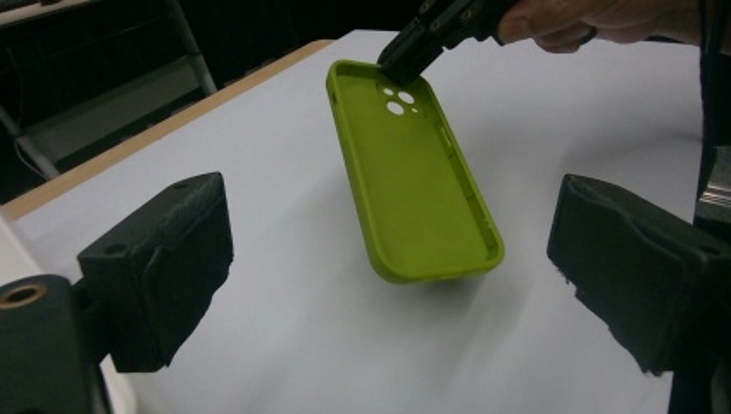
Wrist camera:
camera-nearest of the point at [352, 397] and the case at [414, 173] - the point at [352, 397]
camera-nearest of the point at [590, 376] and the point at [264, 206] - the point at [590, 376]
camera-nearest of the point at [547, 299] and the point at [26, 23] - the point at [547, 299]
camera-nearest of the point at [730, 261] and the point at [333, 354] - the point at [730, 261]
the case at [414, 173] ↔ the point at [264, 206] distance - 15 cm
est. distance the point at [333, 354] to the point at [590, 376] - 13 cm
Euclidean distance the point at [26, 23] to the point at [352, 397] - 117 cm
